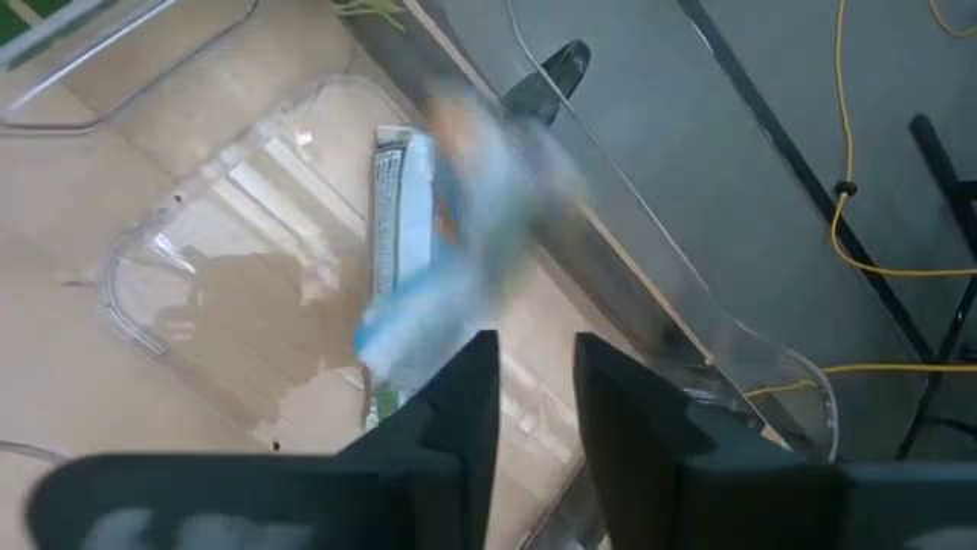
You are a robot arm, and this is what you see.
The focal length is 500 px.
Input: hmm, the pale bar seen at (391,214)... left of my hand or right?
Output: Left.
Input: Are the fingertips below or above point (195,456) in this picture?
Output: Above.
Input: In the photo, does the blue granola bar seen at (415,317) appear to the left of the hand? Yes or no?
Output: Yes.
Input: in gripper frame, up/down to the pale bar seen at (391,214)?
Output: 7 millimetres up.
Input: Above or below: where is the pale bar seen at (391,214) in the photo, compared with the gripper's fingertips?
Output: Above.
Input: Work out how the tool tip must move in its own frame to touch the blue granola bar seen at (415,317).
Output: 41 millimetres left, 33 millimetres down and 93 millimetres forward.
